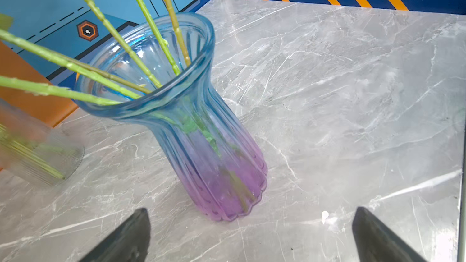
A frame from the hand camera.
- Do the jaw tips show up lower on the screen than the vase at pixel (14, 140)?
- Yes.
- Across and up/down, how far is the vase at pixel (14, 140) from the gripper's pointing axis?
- The gripper should go 36.9 centimetres to the left and 11.2 centimetres down.
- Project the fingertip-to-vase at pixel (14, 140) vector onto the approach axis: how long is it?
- Approx. 20.9 centimetres.
